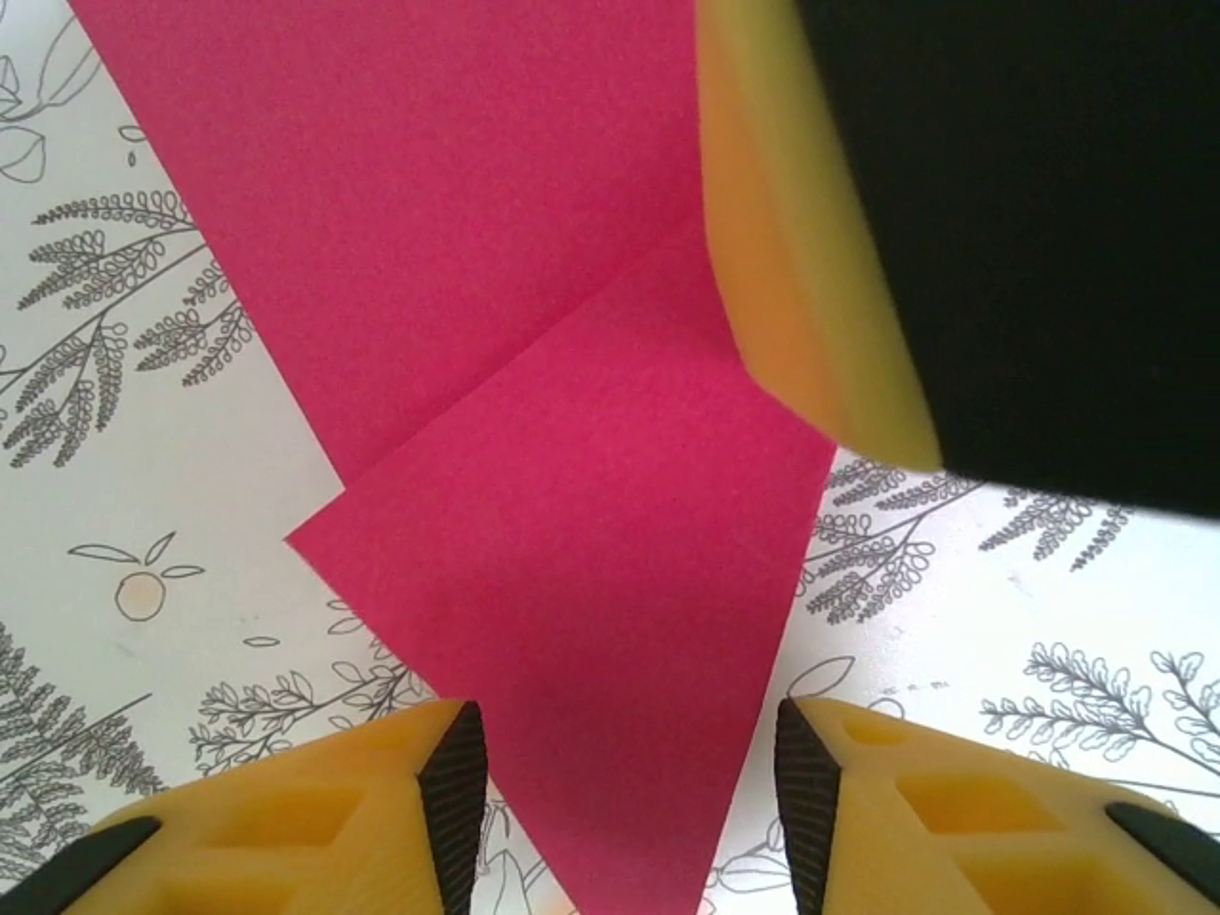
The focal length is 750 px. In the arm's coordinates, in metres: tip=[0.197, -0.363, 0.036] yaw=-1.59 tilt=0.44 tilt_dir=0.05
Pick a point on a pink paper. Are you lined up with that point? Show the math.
Pink paper: pixel (578, 551)
Where the gripper would land: (634, 679)
Error right in the picture ≈ -0.008 m
Error up in the picture ≈ 0.020 m
Picture right, in the arm's axes = (cos(yaw), sin(yaw)) = (cos(-1.59), sin(-1.59)) = (-0.019, -1.000)
Picture up, in the arm's axes = (-sin(yaw), cos(yaw)) = (1.000, -0.019)
Move = error right · picture right + error up · picture up = -0.008 · (-0.019, -1.000) + 0.020 · (1.000, -0.019) = (0.020, 0.008) m
Goal = tip + move = (0.197, -0.363) + (0.020, 0.008) = (0.217, -0.355) m
Length of the move = √(0.020² + 0.008²) = 0.022 m
Lined up (within 0.02 m)? 0.022 ≥ 0.02, so no
